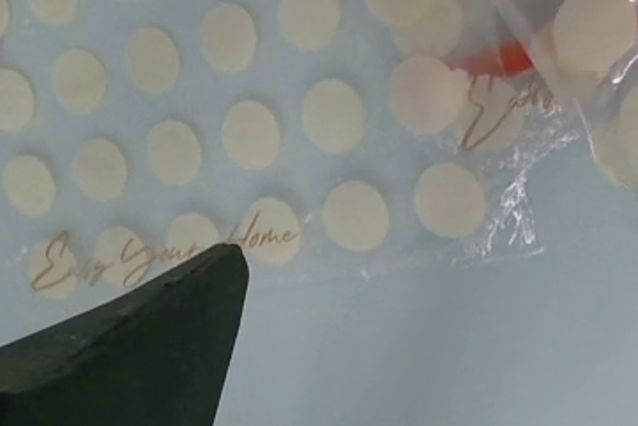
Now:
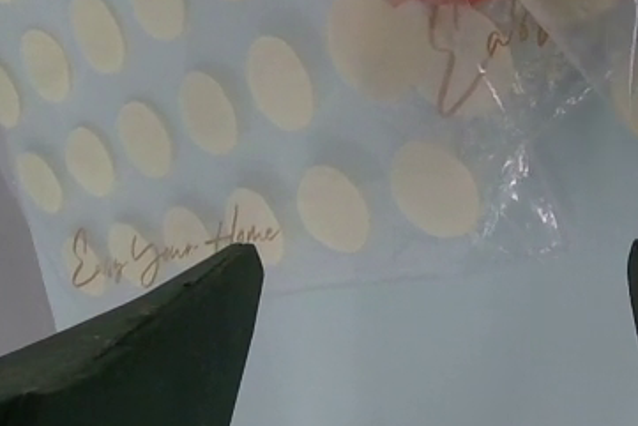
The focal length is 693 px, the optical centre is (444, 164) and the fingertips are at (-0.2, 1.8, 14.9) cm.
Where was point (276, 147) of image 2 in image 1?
[313, 165]
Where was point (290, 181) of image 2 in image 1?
[319, 192]
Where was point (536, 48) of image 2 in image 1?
[541, 110]
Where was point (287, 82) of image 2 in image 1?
[339, 115]
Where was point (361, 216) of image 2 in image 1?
[381, 221]
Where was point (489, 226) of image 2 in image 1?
[489, 229]
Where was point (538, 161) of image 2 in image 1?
[530, 185]
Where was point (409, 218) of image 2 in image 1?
[423, 223]
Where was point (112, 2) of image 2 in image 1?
[178, 38]
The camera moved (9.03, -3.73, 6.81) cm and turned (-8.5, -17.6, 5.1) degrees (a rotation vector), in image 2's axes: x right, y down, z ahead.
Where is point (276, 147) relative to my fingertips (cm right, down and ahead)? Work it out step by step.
Same point in image 1: (313, 165)
Lens distortion: small
Without the rotation = (313, 165) rotated by (8.5, 17.6, -5.1) degrees = (524, 63)
Shift in x = 524 - 276 = 248 px
Pixels from centre = 524 - 444 = 80 px
Depth = (focal length × move right - pixels from centre × move ahead) / shift = (693 × 9.03 - 80 × 6.81) / 248 = (6257.79 - 544.8) / 248 = 5712.99 / 248 = 23.0 cm
Right of the camera = (x - centre x) × depth / focal length = (276 - 444) × 23.0 / 693 = -5.6 cm
Down from the camera = (y - centre y) × depth / focal length = (147 - 164) × 23.0 / 693 = -0.6 cm
Offset = (right, down, depth) - fingertips = (-5.6, -0.6, 23.0) - (-0.2, 1.8, 14.9) = (-5.4, -2.4, 8.1) cm
Between the fingers? no
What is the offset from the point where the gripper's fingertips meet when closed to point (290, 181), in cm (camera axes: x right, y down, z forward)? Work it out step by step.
Same point in image 1: (319, 192)
Lens distortion: small
Without the rotation = (319, 192) rotated by (8.5, 17.6, -5.1) degrees = (532, 90)
Shift in x = 532 - 290 = 242 px
Pixels from centre = 532 - 444 = 88 px
Depth = (focal length × move right - pixels from centre × move ahead) / shift = (693 × 9.03 - 88 × 6.81) / 242 = (6257.79 - 599.28) / 242 = 5658.51 / 242 = 23.4 cm
Right of the camera = (x - centre x) × depth / focal length = (290 - 444) × 23.4 / 693 = -5.2 cm
Down from the camera = (y - centre y) × depth / focal length = (181 - 164) × 23.4 / 693 = 0.6 cm
Offset = (right, down, depth) - fingertips = (-5.2, 0.6, 23.4) - (-0.2, 1.8, 14.9) = (-5.0, -1.2, 8.5) cm
Between the fingers? no
